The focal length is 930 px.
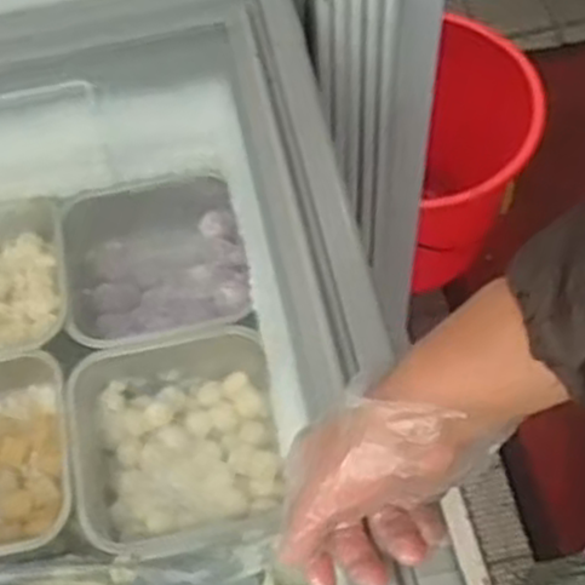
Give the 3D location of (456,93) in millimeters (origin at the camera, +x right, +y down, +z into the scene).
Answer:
(254, -309, 1489)

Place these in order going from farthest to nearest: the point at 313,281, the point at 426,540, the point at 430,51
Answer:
1. the point at 430,51
2. the point at 313,281
3. the point at 426,540

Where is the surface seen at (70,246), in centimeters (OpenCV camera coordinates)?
(-21.3, -4.4, 88.5)

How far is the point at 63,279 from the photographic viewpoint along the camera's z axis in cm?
82.8

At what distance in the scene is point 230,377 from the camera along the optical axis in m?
0.817

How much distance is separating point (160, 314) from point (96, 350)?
88 millimetres

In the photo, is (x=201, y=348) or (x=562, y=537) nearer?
(x=201, y=348)

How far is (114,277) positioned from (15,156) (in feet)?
0.504

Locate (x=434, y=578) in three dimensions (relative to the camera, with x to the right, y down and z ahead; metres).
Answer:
(0.080, 0.162, 0.525)

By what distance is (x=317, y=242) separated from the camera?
2.059 ft

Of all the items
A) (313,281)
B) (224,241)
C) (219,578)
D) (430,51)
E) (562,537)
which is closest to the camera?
(313,281)

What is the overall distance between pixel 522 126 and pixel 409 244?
0.312 m

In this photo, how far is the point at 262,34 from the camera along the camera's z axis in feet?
2.467

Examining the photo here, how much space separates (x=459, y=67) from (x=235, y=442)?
35.15 inches

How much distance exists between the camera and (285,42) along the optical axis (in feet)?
2.463

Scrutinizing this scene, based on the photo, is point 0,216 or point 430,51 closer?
point 0,216

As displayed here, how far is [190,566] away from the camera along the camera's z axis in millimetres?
710

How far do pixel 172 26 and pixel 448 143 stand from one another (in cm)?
81.5

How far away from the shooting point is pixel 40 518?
29.67 inches

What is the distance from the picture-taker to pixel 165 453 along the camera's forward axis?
785mm

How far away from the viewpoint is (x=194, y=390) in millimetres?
842

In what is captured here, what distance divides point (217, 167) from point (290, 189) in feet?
0.706

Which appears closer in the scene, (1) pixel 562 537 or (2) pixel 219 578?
(2) pixel 219 578
